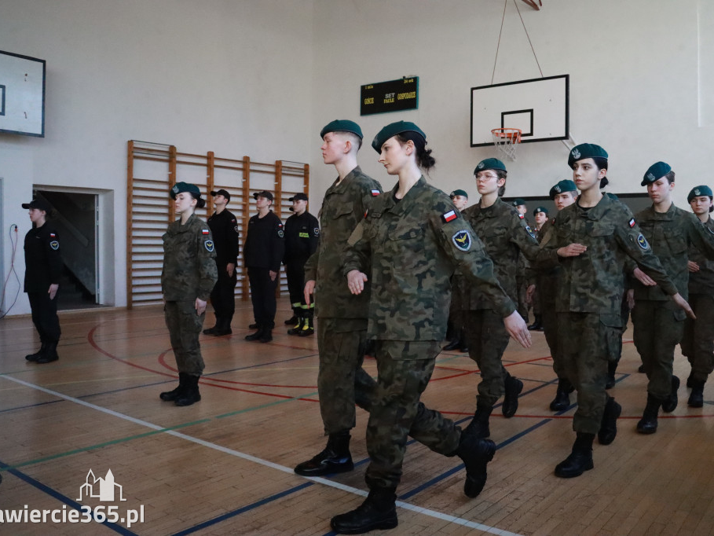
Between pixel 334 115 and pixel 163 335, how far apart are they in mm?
7040

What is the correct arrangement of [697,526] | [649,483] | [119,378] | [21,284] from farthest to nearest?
[21,284] > [119,378] > [649,483] > [697,526]

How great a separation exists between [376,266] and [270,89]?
1092 cm

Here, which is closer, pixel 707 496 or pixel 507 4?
pixel 707 496

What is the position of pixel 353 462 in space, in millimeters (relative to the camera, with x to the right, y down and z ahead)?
(-19, 982, 3094)

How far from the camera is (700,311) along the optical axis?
441cm

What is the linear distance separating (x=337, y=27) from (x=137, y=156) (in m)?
5.27

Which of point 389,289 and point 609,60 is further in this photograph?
point 609,60

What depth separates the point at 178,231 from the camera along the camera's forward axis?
4.36 metres

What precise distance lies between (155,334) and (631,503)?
20.7 feet

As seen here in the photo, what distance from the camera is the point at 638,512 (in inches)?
97.5

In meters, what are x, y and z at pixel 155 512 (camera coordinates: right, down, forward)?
(-0.82, 0.99, 2.52)

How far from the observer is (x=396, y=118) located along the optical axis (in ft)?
39.9

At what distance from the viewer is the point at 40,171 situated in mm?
9377

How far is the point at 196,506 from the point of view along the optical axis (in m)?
2.57

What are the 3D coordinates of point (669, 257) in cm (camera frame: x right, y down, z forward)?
(203, -7, 393)

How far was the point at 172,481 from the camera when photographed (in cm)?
286

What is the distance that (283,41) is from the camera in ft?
42.2

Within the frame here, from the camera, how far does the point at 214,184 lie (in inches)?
459

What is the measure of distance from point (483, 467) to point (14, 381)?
407 cm

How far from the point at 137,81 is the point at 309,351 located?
21.3ft

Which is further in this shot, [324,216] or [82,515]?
[324,216]

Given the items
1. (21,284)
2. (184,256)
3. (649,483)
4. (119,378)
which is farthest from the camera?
(21,284)
